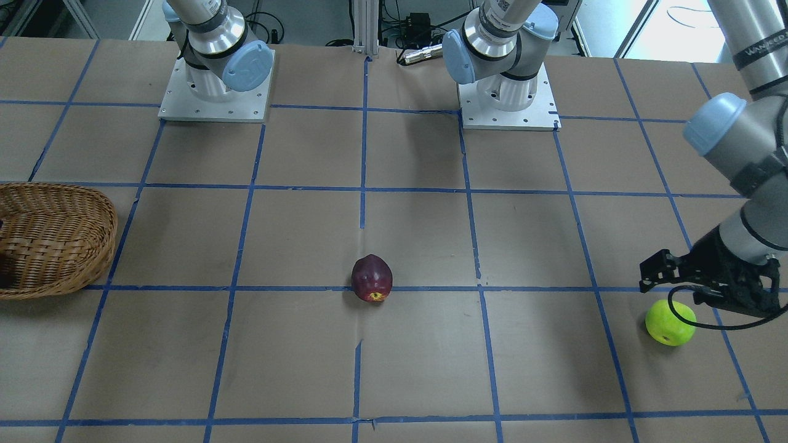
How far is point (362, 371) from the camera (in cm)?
77.2
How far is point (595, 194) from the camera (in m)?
0.99
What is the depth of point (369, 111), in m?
1.09
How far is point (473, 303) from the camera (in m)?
0.85
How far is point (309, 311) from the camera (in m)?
0.83
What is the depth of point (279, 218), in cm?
92.4
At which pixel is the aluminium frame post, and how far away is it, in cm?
(366, 12), 109.0 cm
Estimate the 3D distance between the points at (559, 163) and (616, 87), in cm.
33.5
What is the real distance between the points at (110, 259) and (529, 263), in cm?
84.3
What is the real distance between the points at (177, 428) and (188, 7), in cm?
71.5
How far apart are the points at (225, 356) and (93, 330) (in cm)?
25.2
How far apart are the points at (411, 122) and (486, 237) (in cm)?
36.1
